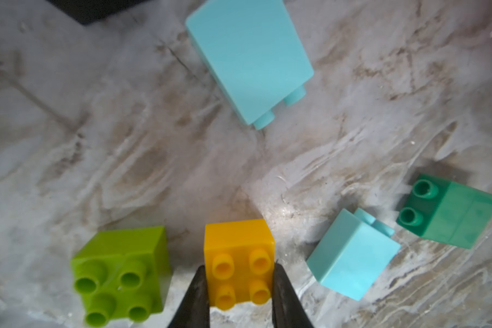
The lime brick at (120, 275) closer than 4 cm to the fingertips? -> No
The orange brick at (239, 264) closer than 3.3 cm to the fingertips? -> Yes
